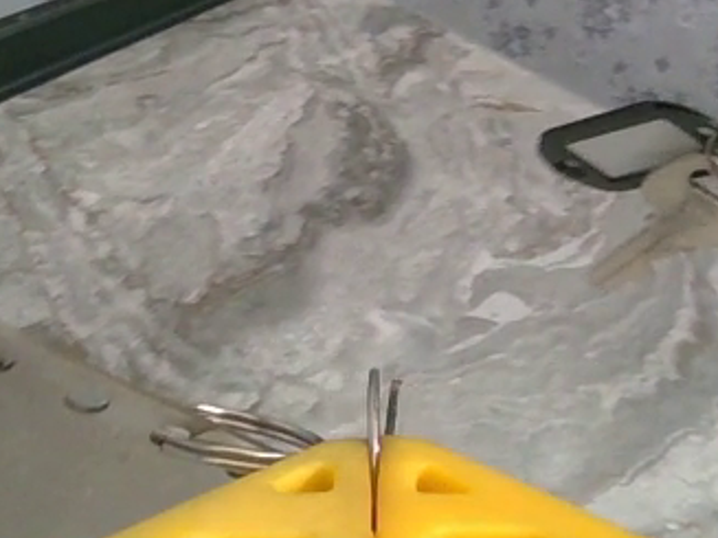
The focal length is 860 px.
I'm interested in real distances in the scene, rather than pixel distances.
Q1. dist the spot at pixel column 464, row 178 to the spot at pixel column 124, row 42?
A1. ~22.7 cm

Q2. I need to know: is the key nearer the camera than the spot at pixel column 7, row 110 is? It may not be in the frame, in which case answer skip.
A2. yes

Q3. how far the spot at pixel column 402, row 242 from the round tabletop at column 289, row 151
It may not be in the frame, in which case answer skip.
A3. skip

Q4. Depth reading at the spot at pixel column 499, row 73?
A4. ~61.4 cm

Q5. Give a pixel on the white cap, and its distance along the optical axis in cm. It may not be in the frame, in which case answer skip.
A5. skip

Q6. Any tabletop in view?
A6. yes

